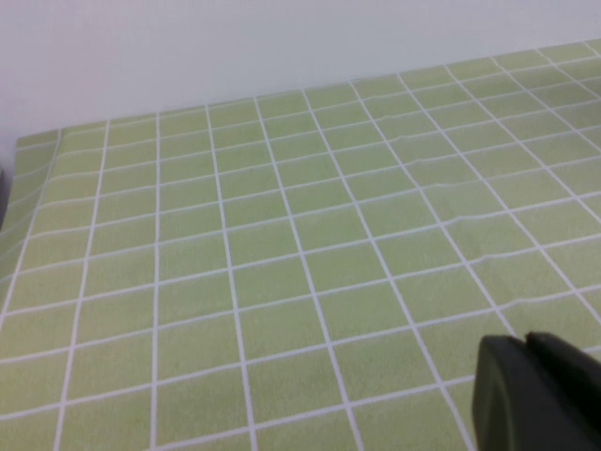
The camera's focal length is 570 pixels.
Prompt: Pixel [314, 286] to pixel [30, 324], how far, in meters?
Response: Approximately 0.191 m.

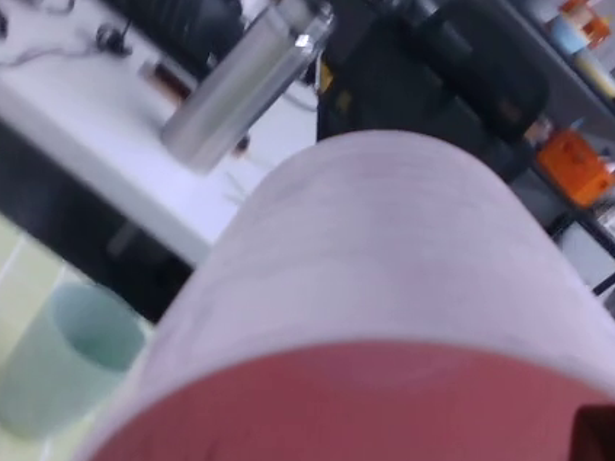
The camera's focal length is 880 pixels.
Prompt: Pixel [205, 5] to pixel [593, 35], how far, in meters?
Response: Approximately 1.693 m.

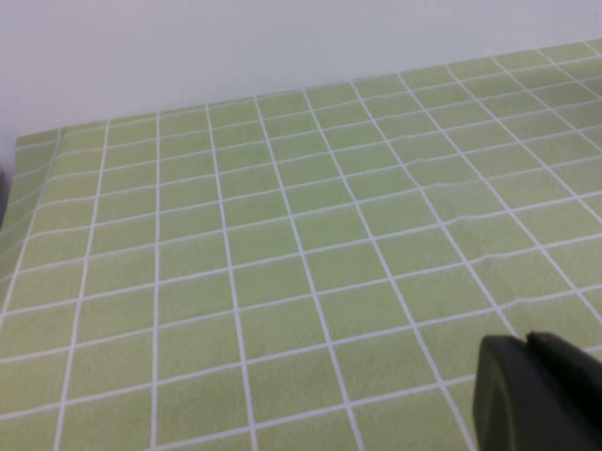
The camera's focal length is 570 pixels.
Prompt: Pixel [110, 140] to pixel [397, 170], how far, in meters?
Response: Approximately 0.288 m.

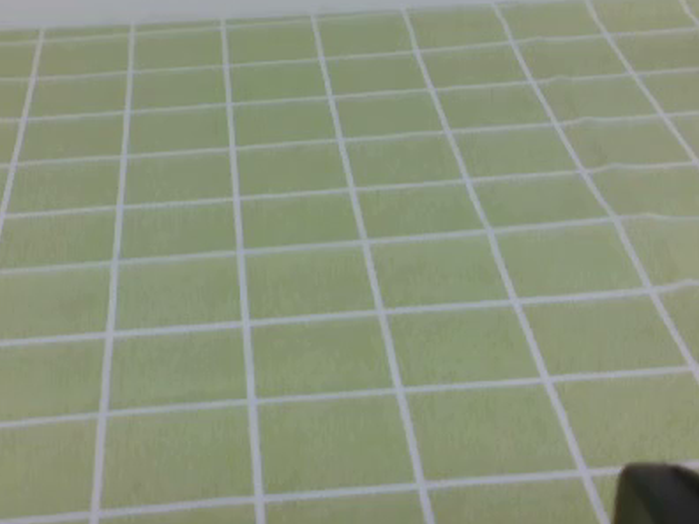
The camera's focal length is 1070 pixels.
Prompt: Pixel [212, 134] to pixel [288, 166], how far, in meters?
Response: Approximately 0.049 m.

